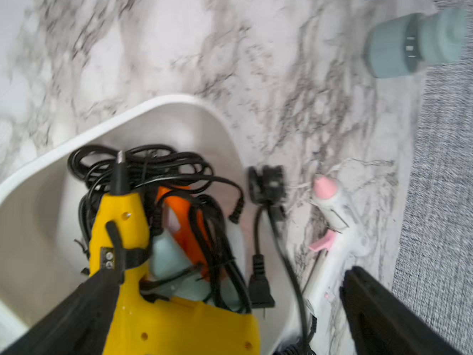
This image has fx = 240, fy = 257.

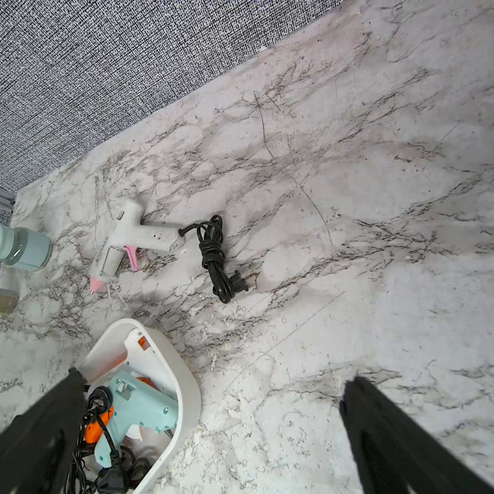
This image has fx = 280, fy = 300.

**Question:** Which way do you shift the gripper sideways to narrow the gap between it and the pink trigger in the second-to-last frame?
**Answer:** Right.

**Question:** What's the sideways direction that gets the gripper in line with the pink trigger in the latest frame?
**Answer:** Left.

